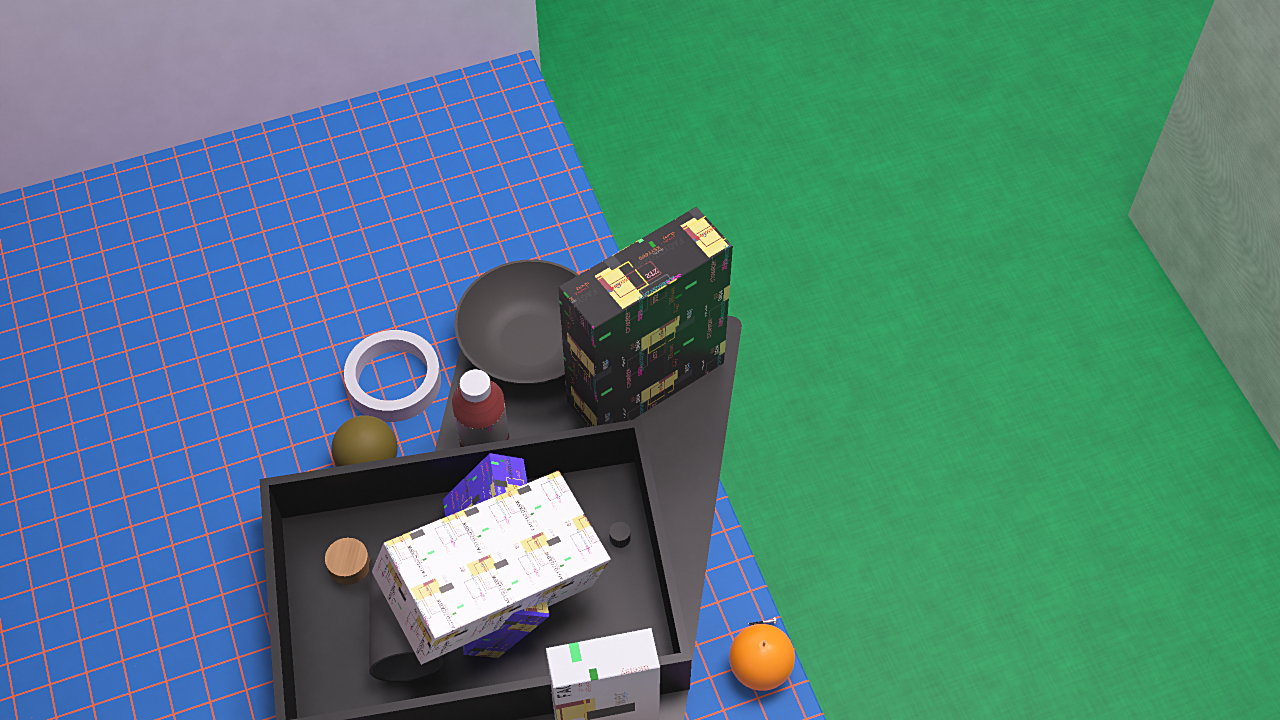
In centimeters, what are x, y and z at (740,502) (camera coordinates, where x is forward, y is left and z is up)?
(273.2, -16.3, -23.1)

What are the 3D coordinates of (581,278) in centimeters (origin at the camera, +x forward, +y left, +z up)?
(160.3, 5.6, 7.8)

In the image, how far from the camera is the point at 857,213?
3041mm

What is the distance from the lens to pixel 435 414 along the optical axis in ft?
5.820

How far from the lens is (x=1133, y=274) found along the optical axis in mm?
2969

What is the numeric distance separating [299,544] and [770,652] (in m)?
0.486

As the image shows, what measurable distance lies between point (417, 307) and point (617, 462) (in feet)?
0.974

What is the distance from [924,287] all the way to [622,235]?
54.3 centimetres

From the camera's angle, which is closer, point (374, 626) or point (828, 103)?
point (374, 626)

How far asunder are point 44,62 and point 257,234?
28.8 cm

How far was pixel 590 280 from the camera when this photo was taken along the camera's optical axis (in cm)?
160.2

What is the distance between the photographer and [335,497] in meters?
1.688

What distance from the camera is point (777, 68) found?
10.581 ft

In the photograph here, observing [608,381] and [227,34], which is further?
[227,34]

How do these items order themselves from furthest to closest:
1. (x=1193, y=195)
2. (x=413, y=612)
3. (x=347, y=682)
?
(x=1193, y=195), (x=347, y=682), (x=413, y=612)

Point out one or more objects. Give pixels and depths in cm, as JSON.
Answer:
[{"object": "bottle", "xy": [479, 410], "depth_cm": 167.0}, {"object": "cylinder", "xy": [347, 561], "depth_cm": 165.7}]

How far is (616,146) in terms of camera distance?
10.251 feet

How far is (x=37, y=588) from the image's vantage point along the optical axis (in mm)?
1669
